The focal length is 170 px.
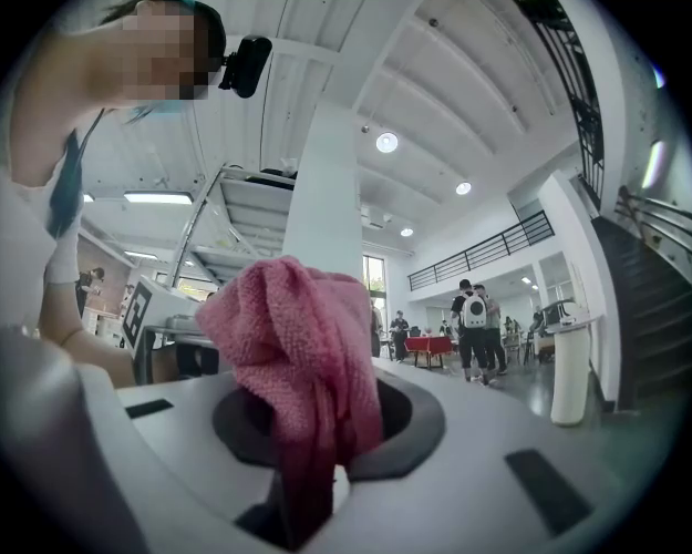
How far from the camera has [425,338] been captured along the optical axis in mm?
3094

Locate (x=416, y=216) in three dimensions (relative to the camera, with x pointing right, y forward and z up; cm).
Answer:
(300.1, 657.6, 254.3)

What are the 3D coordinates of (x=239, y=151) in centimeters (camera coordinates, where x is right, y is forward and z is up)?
(-110.7, 132.4, 132.3)

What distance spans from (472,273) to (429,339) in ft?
11.01

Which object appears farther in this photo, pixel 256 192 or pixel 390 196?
pixel 390 196

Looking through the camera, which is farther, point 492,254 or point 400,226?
point 400,226

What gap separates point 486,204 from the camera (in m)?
4.44

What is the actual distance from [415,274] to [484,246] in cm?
304.7

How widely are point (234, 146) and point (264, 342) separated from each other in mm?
2125

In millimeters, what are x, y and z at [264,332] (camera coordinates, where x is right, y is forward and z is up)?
(-48, 89, -33)

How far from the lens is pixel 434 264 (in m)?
6.25

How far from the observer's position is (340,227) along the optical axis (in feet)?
1.88

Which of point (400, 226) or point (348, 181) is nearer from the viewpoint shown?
point (348, 181)

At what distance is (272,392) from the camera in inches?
3.42

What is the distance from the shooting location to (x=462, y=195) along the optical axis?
5.18m

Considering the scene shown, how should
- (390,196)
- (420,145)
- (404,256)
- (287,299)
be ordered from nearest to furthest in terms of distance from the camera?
1. (287,299)
2. (420,145)
3. (390,196)
4. (404,256)

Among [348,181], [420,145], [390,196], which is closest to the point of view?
[348,181]

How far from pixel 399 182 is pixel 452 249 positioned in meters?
3.10

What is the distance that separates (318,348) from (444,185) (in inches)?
273.14

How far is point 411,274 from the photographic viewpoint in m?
7.30

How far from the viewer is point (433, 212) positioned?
6.30 m

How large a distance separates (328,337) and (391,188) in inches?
251.30

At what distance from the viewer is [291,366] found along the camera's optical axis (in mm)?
90
